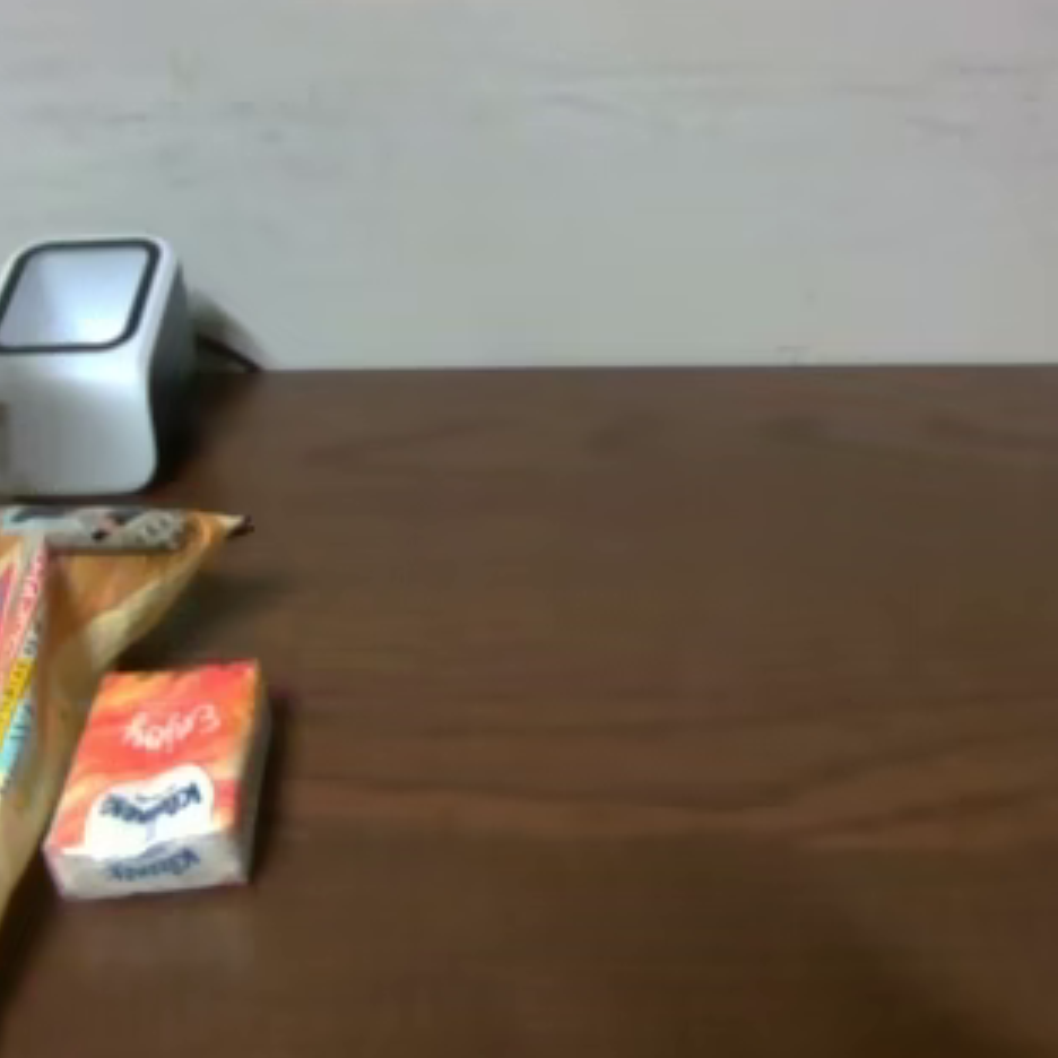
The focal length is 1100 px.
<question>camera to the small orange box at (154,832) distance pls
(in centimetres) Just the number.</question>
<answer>28.8</answer>
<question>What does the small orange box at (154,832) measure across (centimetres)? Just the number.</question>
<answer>5.3</answer>
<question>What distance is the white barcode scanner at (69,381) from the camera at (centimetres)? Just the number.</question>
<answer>47.4</answer>
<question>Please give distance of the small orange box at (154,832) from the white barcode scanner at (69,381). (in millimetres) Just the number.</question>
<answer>256</answer>
